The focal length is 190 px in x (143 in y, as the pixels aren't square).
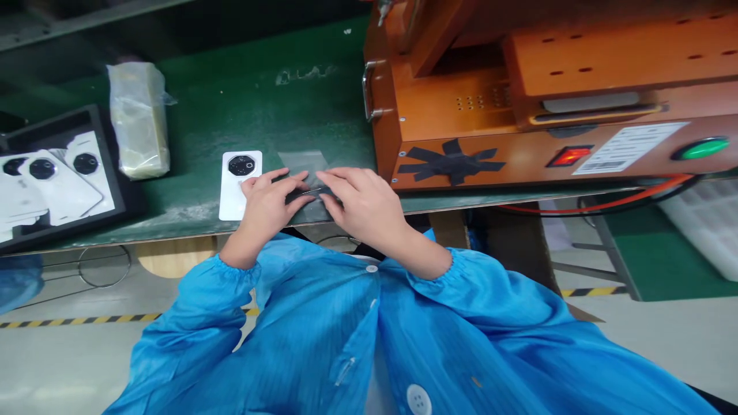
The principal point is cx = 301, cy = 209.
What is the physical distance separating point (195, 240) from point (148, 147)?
0.465 m

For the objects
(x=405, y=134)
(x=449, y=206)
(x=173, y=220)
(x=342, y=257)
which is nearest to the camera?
(x=405, y=134)

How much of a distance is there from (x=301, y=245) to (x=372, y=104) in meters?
0.390

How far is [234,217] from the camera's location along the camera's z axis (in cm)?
32.6

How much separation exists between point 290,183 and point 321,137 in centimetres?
14.3

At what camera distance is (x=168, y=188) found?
13.77 inches

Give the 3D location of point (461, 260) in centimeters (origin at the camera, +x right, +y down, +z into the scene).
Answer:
(19.4, 8.2, 22.5)

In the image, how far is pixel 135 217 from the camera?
35.2 cm

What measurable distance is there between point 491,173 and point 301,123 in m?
0.298

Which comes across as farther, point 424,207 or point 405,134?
point 424,207

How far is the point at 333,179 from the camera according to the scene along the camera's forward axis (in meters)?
0.227

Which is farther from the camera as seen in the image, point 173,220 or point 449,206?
point 173,220

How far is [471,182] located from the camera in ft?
0.788

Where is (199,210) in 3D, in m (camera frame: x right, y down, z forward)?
(-0.185, 0.002, 0.336)

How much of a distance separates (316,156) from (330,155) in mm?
25

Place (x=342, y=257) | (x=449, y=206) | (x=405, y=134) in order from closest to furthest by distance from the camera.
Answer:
(x=405, y=134) → (x=449, y=206) → (x=342, y=257)

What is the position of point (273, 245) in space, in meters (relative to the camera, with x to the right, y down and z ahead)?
(-0.072, 0.121, 0.478)

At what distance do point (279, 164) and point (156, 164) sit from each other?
0.203 m

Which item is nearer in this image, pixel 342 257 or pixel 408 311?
pixel 408 311

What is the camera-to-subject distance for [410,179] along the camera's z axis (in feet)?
0.790

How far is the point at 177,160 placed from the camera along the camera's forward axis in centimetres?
35.4

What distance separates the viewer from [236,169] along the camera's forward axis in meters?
0.334

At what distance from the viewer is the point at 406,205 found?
0.299m
